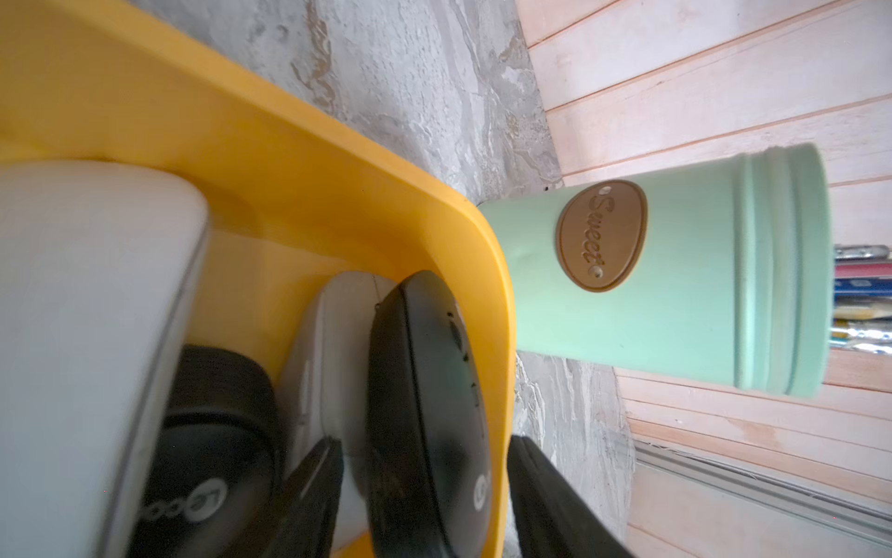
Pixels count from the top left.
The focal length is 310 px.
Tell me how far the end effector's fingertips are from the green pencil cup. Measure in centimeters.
12.6 centimetres

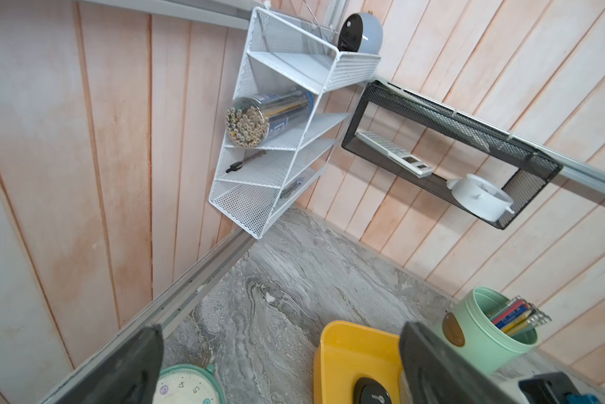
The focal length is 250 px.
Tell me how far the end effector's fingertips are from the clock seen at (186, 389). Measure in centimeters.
33.2 centimetres

